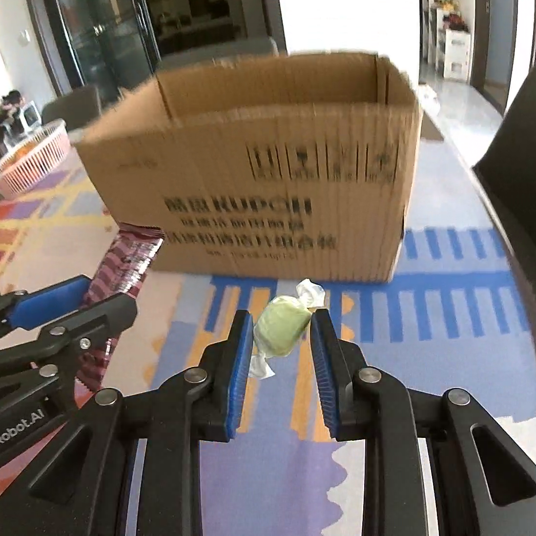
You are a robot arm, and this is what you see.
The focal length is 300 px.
Operator: Out of the box at column 275, row 166 and the pale green candy, which is the smaller object in actual size? Answer in JSON.
Robot: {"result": "pale green candy"}
Operator: Using the pale green candy as the baseline, is the box at column 275, row 166 farther from the camera or closer to it? Answer in JSON.
Robot: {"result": "farther"}
Operator: Compared with the box at column 275, row 166, is the pale green candy down or up in the picture? Answer in JSON.
Robot: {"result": "down"}
